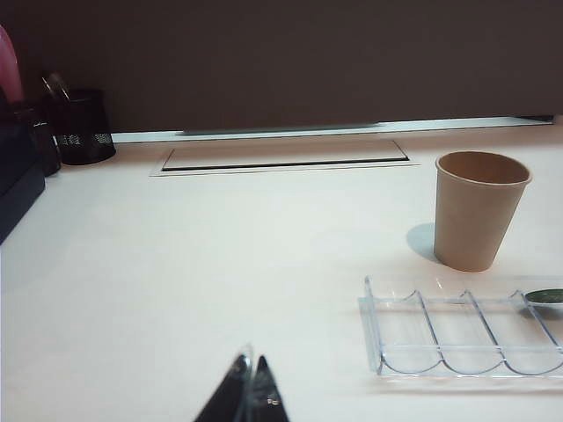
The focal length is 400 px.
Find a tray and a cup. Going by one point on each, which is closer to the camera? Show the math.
Tray: pixel (395, 339), depth ≈ 29.6 cm
Cup: pixel (480, 212), depth ≈ 33.5 cm
Comparison: 29.6 < 33.5
Closer: tray
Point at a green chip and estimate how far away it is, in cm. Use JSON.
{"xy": [545, 296], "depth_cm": 31.3}
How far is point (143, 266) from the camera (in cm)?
38.6
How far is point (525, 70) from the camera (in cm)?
66.5
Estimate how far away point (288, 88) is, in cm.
66.0
